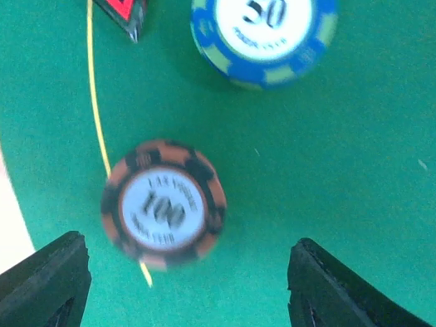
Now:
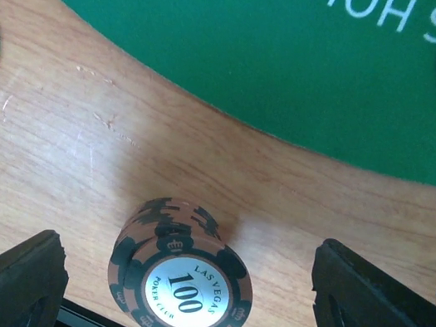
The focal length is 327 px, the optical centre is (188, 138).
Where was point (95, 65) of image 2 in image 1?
out of view
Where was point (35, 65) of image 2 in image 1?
out of view
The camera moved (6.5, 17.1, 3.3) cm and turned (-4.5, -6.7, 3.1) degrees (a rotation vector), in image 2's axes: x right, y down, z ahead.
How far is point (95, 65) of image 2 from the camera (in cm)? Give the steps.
Same point in image 1: out of view, so can't triangulate
Depth ≈ 11.4 cm
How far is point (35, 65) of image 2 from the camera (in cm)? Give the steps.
Same point in image 1: out of view, so can't triangulate
Depth ≈ 11.6 cm
